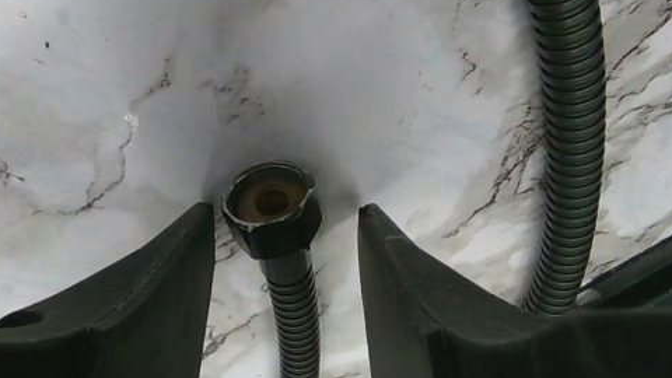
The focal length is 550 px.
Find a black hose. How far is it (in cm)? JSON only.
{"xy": [293, 287], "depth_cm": 15.4}
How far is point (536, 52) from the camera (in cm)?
13.3
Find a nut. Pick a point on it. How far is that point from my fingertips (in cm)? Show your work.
Where the fingertips would meet: pixel (286, 213), depth ≈ 14.9 cm
Nut: pixel (270, 206), depth ≈ 14.0 cm
Ahead = object depth - fingertip depth = 14.0 - 14.9 = -0.9 cm
Right of the fingertips ≈ -0.4 cm
Down from the fingertips ≈ -0.3 cm
Total distance = √(ahead² + right² + down²) = √((-0.9)² + (-0.4)² + (-0.3)²) = 1.0 cm
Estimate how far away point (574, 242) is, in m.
0.161
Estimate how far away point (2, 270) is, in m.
0.155
